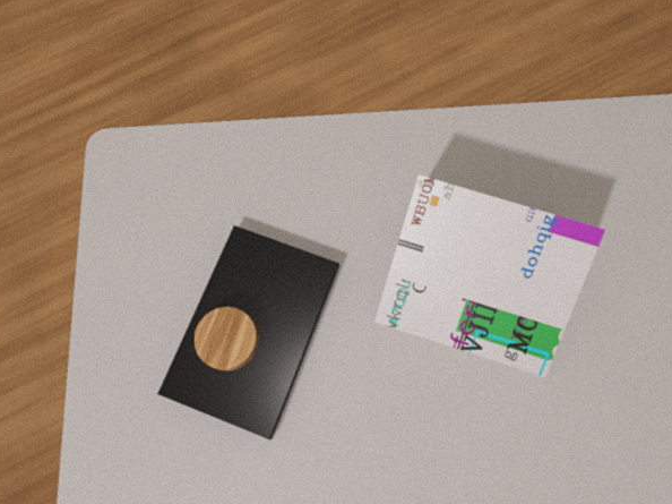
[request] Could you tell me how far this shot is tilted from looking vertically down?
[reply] Roughly 16 degrees.
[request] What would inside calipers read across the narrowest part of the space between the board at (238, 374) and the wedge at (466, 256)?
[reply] Roughly 1 in.
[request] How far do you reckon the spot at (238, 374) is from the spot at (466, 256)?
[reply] Roughly 5 in.
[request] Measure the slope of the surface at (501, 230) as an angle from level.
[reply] Roughly 34 degrees.
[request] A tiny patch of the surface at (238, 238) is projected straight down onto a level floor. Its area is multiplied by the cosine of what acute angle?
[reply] Roughly 0 degrees.
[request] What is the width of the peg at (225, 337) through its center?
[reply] Roughly 1 in.
